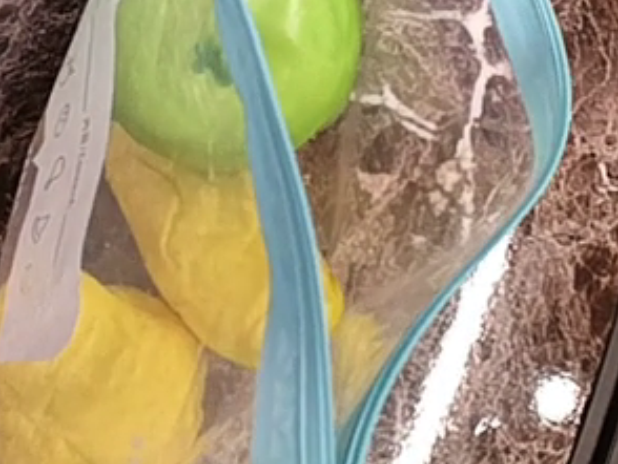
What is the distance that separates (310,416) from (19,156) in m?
0.214

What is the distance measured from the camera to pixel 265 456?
9.5 cm

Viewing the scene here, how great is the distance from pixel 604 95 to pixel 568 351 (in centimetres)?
13.4

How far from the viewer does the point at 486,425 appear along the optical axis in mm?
276

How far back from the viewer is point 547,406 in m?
0.283

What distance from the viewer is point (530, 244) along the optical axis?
0.997 feet

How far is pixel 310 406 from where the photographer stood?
93mm

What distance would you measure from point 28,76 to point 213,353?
0.159 meters

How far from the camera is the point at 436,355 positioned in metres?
0.280

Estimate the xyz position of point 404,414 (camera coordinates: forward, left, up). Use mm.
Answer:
(271, -37, -71)

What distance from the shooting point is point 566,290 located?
301 millimetres

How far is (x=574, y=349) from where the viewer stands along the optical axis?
29.3 cm

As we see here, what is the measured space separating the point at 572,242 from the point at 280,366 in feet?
0.806

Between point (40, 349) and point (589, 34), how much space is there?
0.307 meters

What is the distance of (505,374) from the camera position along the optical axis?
0.284 metres

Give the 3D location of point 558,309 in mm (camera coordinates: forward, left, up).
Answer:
(297, -107, -34)

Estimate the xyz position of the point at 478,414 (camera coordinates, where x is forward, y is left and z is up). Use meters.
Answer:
(0.276, -0.067, -0.073)
